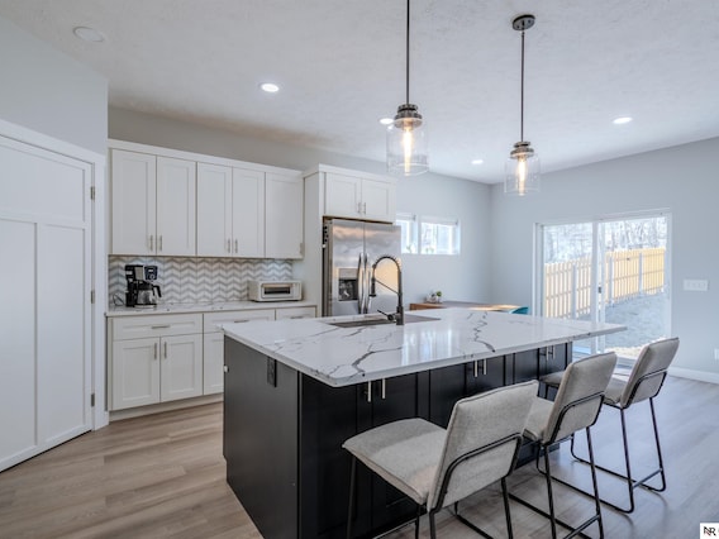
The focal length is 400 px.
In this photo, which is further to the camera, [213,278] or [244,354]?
[213,278]

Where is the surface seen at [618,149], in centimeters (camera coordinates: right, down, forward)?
(311, -144, 482)

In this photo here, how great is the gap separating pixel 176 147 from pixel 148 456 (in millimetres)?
2770

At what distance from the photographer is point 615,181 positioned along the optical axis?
17.0 feet

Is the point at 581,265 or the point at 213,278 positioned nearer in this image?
the point at 213,278

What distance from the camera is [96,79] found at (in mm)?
2980

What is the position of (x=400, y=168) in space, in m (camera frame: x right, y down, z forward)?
(0.22, -0.55, 2.18)

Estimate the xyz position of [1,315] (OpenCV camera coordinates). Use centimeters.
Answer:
(-215, 28, 237)

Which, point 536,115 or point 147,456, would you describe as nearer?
point 147,456

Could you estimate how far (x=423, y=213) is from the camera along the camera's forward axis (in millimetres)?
5826

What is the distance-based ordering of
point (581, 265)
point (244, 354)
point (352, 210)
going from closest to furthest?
point (244, 354), point (352, 210), point (581, 265)

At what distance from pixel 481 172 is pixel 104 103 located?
472 cm

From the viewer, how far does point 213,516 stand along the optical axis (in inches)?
77.1

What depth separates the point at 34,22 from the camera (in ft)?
7.82

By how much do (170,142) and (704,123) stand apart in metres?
5.23

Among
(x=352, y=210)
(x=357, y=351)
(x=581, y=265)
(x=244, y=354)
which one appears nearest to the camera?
(x=357, y=351)

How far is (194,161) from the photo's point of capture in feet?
12.2

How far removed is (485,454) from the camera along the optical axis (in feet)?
4.19

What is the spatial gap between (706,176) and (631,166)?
0.78m

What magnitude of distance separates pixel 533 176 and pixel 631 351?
157 inches

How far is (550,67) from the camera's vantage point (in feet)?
9.32

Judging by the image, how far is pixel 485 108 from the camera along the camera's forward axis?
3.57 metres

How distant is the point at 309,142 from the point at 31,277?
2.95 metres
